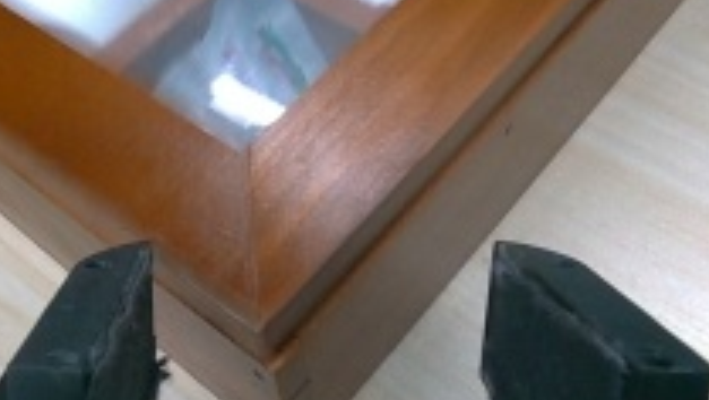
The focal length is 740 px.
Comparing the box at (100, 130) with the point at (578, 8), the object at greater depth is the point at (578, 8).
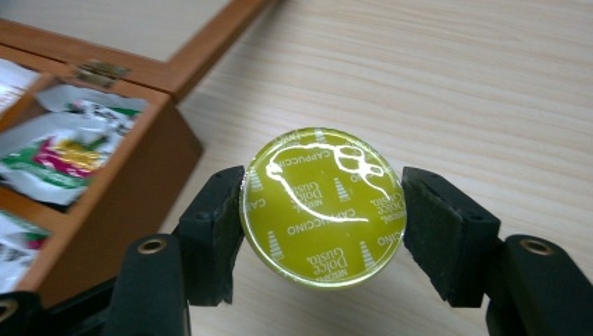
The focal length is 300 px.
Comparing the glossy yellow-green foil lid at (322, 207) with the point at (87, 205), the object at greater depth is the point at (87, 205).
